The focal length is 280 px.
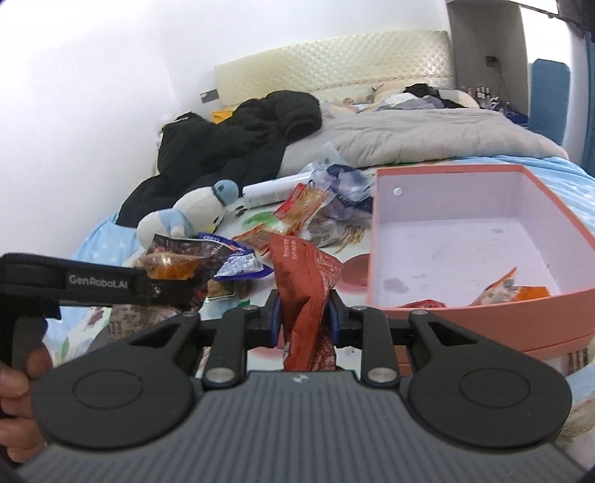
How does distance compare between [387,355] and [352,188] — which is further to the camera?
[352,188]

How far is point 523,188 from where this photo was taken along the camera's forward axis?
0.391 meters

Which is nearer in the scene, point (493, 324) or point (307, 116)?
point (493, 324)

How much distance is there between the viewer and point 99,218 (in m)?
1.251

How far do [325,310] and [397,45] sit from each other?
2044mm

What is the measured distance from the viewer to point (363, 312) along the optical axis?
0.097 meters

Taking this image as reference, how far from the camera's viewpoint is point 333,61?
1.666 meters

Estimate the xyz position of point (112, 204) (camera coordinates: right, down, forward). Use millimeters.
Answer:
(-1132, -155, 1364)

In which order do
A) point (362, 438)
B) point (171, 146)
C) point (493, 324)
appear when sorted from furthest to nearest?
1. point (171, 146)
2. point (493, 324)
3. point (362, 438)

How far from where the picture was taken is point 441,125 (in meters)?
0.799

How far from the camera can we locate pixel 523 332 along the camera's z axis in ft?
0.581

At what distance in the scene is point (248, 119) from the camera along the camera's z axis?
89.9cm

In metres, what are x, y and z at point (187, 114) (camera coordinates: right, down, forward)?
(-0.974, -0.980, 2.058)

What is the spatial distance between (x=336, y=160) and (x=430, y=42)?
160.2cm

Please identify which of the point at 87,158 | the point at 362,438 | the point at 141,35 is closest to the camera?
the point at 362,438

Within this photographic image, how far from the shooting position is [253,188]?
0.680 metres

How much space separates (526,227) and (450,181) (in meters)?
0.181

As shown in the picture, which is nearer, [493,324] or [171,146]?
[493,324]

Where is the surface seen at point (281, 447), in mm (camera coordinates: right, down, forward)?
(-4, 37, 36)

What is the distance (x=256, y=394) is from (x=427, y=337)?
2.01 inches

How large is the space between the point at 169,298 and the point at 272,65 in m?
2.012

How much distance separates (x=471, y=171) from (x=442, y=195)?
0.074 m

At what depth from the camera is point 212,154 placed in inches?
30.42
